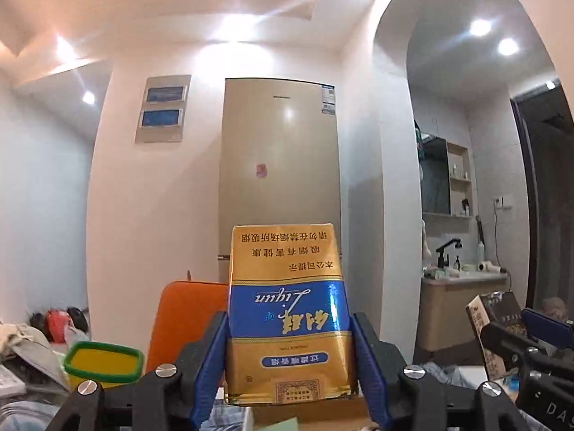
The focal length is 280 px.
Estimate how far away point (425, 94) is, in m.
1.879
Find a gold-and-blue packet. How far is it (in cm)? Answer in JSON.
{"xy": [291, 340], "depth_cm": 10.6}
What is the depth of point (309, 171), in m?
1.172
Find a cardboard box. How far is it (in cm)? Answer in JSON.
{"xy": [329, 420], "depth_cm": 38.1}
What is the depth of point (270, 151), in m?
1.141
